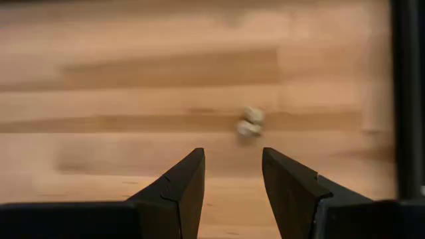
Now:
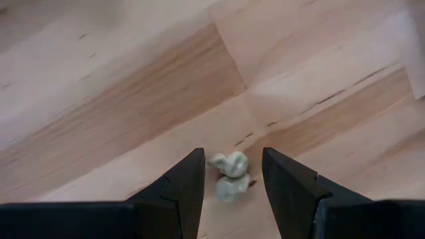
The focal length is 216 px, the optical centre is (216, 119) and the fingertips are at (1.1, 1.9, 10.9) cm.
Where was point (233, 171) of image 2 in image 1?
[254, 118]
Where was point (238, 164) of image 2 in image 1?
[257, 116]
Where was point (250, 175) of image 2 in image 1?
[261, 127]
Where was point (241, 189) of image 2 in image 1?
[253, 130]
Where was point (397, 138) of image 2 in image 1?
[348, 148]
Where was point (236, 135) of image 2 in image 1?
[260, 103]
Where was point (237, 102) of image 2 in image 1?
[270, 88]
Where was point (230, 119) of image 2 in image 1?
[263, 94]
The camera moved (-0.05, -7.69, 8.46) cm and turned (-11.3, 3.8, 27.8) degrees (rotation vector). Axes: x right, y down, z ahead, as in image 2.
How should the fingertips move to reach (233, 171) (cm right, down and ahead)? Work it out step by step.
Match in image 1: (254, 118)
Lens distortion: small
With the camera's turn undone = (254, 118) rotated by (11.3, -3.8, -27.8) degrees = (226, 62)
Parallax in y = 62 - 171 = -109 px
Pixels from centre = 62 - 119 = -57 px
Depth = (focal length * move down - pixels from centre * move ahead) / parallax = (216 * (-7.69) - (-57) * 8.46) / (-109) = (-1661.04 - (-482.22)) / (-109) = -1178.82 / (-109) = 10.8 cm
Right of the camera = (x - centre x) * depth / focal length = (233 - 216) * 10.8 / 216 = 0.9 cm
Down from the camera = (y - centre y) * depth / focal length = (171 - 119) * 10.8 / 216 = 2.6 cm
From the fingertips = (right, down, depth) - fingertips = (0.9, 2.6, 10.8) - (1.1, 1.9, 10.9) = (-0.2, 0.7, -0.1) cm
Between the fingers? yes
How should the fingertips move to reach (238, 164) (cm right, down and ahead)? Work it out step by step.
Match in image 1: (257, 116)
Lens distortion: small
With the camera's turn undone = (257, 116) rotated by (11.3, -3.8, -27.8) degrees = (227, 59)
Parallax in y = 59 - 164 = -105 px
Pixels from centre = 59 - 119 = -60 px
Depth = (focal length * move down - pixels from centre * move ahead) / parallax = (216 * (-7.69) - (-60) * 8.46) / (-105) = (-1661.04 - (-507.6)) / (-105) = -1153.44 / (-105) = 11.0 cm
Right of the camera = (x - centre x) * depth / focal length = (238 - 216) * 11.0 / 216 = 1.1 cm
Down from the camera = (y - centre y) * depth / focal length = (164 - 119) * 11.0 / 216 = 2.3 cm
From the fingertips = (right, down, depth) - fingertips = (1.1, 2.3, 11.0) - (1.1, 1.9, 10.9) = (0.0, 0.4, 0.1) cm
Between the fingers? yes
